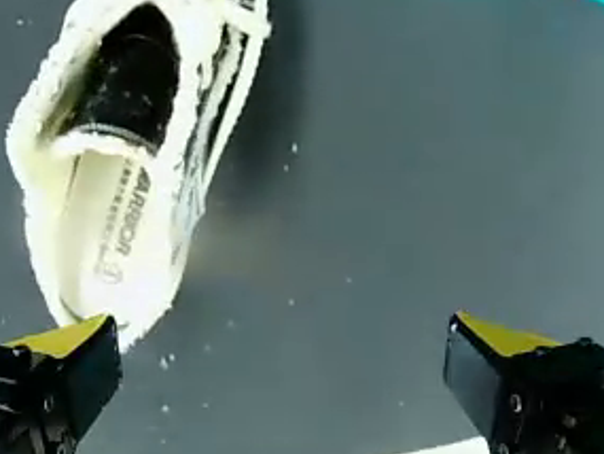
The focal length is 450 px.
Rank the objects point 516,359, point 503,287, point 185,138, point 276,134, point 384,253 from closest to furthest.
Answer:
point 516,359 → point 185,138 → point 276,134 → point 384,253 → point 503,287

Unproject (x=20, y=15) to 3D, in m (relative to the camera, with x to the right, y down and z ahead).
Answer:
(-0.181, -0.129, 0.221)

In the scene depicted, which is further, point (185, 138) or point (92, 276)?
point (92, 276)

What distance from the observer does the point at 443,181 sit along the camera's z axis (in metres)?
0.303

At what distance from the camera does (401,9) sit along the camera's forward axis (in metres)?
0.274

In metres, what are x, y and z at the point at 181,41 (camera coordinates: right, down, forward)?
(-0.053, -0.080, 0.178)

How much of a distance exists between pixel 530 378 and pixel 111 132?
0.163m

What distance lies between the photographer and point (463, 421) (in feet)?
1.163

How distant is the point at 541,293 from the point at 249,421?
25.9 cm

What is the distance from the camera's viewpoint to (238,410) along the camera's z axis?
301mm

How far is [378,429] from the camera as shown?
333mm

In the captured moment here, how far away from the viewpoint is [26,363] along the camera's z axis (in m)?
0.066

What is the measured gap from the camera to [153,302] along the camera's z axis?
0.221 meters

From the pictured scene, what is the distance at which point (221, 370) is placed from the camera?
0.960ft

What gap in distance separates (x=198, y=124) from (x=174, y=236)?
2.08 inches

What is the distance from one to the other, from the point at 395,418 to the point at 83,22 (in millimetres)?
342

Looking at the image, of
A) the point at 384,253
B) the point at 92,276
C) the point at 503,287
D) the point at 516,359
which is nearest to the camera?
the point at 516,359

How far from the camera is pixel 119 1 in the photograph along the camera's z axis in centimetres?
16.5

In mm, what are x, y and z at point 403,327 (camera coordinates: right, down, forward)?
(74, 75, 318)

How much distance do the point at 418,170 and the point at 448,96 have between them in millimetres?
57

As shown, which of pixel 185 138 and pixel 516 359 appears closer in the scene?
pixel 516 359

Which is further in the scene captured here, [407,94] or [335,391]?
[335,391]

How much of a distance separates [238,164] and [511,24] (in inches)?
9.27
